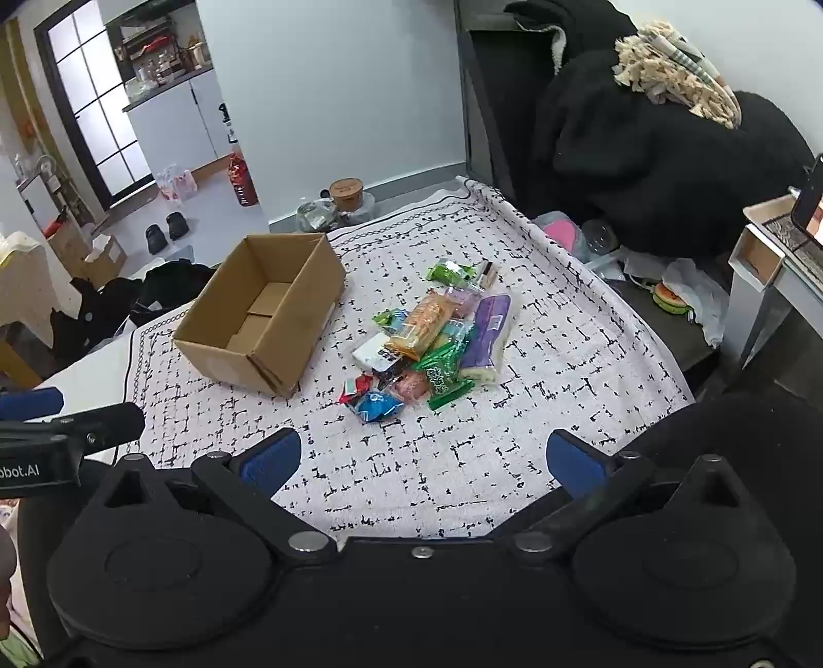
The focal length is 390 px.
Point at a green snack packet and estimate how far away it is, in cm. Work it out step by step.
Pixel: (464, 386)
Endpoints: (429, 407), (473, 380)
Apparent span = sqrt((473 - 429)**2 + (407 - 380)**2) = 52 px
Physical span ~ 5.6 cm
Distance = focal length * physical span / apparent span = 390 * 5.6 / 52 = 42.0 cm
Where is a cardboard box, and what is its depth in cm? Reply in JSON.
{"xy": [281, 272], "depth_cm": 57.1}
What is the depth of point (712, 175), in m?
0.338
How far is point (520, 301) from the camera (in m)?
0.491
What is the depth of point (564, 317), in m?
0.464
